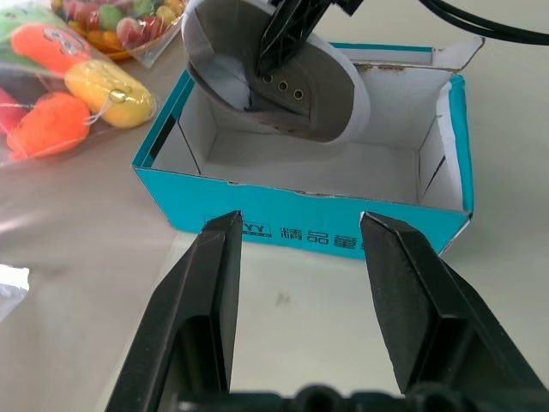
Q1. Point to the shoe, then give the depth in inches. Not visible? Then just say unknown.
A1. x=291, y=95, 10 inches

Q2. How far does the spot at x=101, y=384 lie from the point of view of this shot? A rough figure will do.
A2. 9 inches.

Q3. Say how far the spot at x=287, y=89 is from the spot at x=386, y=234. A rough figure will do.
A3. 7 inches.

